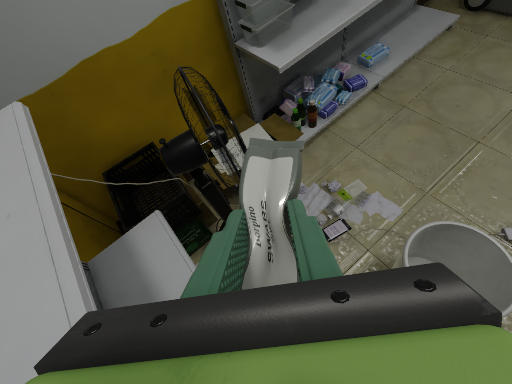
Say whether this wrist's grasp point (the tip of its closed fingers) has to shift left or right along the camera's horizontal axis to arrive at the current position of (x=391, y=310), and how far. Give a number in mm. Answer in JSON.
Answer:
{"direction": "right", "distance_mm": 22}

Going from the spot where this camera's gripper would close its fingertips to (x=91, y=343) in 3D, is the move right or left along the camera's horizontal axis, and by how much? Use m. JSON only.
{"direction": "left", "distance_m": 0.054}

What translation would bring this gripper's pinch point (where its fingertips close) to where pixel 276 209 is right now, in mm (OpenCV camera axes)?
(6, -8, -2)

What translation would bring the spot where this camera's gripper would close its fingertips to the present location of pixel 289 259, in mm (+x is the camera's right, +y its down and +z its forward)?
(15, 27, -13)

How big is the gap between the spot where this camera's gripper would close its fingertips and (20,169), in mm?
406

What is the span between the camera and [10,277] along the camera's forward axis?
0.271m

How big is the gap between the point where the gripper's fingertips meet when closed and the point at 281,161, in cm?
5.1

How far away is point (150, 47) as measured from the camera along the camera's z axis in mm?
1111

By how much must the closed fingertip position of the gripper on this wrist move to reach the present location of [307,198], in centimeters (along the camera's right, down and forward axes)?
(31.5, 2.0, 134.2)

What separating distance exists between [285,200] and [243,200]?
0.033 meters

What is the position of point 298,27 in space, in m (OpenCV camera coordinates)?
(0.217, -0.841, 1.241)

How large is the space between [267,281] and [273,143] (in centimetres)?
12.2

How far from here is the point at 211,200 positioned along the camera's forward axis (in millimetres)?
944

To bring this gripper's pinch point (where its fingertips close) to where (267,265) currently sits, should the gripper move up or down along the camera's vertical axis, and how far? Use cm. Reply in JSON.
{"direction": "down", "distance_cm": 3.1}

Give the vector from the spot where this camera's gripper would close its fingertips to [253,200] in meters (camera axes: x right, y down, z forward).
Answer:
(-0.011, -0.014, 0.006)

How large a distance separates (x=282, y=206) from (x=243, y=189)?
1.37 inches

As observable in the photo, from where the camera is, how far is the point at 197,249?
150.9cm

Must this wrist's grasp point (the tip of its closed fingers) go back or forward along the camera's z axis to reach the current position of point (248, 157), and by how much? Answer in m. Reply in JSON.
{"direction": "forward", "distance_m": 0.027}

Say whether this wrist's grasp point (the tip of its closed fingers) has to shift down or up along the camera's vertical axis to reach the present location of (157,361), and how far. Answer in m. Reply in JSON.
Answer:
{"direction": "down", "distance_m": 0.018}

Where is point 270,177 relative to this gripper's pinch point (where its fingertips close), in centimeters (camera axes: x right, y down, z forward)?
(0.3, -3.3, 1.7)
